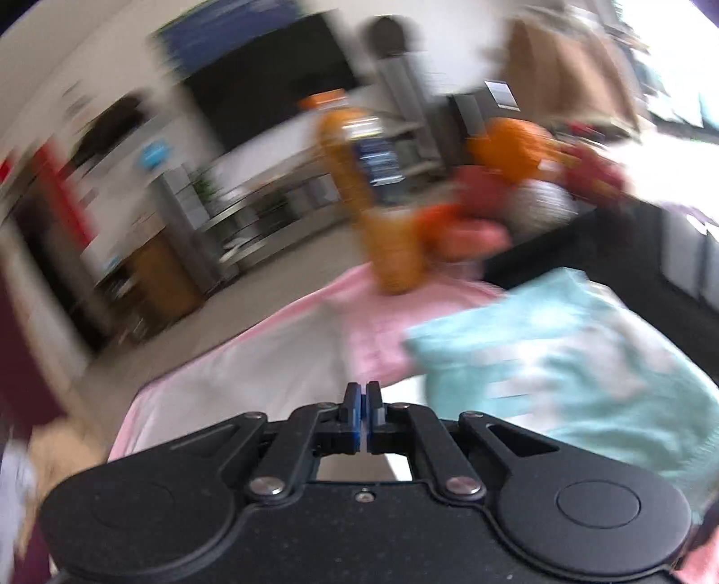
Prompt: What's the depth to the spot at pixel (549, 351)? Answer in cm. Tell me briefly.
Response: It's roughly 21.8 cm from the lens.

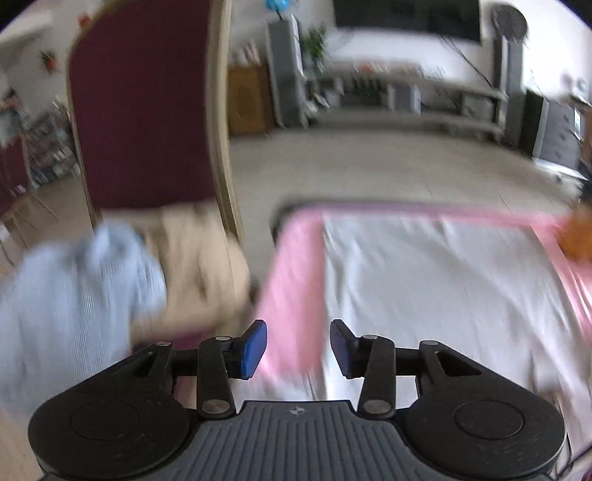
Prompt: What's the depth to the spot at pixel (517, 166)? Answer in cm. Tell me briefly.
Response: It's roughly 141.9 cm from the lens.

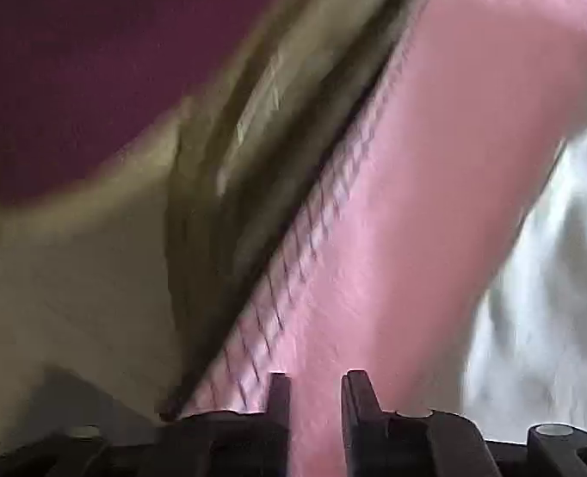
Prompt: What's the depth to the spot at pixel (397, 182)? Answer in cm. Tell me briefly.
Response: It's roughly 23.0 cm from the lens.

